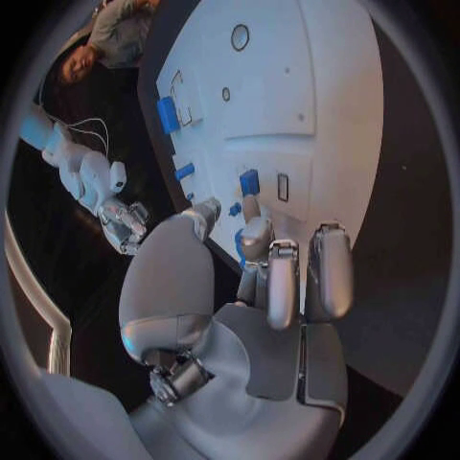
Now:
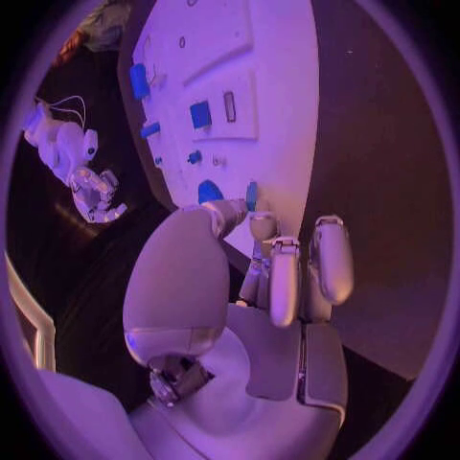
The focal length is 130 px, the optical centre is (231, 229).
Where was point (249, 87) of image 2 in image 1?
[307, 177]
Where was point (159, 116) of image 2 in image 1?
[193, 158]
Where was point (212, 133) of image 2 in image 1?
[259, 201]
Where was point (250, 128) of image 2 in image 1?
[302, 213]
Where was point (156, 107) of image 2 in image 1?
[189, 147]
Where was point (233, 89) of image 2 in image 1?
[288, 173]
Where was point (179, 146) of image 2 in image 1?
[217, 193]
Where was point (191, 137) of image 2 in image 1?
[232, 192]
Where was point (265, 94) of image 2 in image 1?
[321, 187]
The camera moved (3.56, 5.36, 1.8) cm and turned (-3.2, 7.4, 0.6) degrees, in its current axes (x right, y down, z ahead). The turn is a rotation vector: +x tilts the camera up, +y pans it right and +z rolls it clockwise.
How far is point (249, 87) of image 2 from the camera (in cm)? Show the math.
In image 1: (307, 177)
Lens distortion: too large to triangulate
Estimated depth ≈ 8.3 cm
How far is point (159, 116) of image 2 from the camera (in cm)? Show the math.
In image 1: (193, 158)
Lens distortion: too large to triangulate
Estimated depth ≈ 19.1 cm
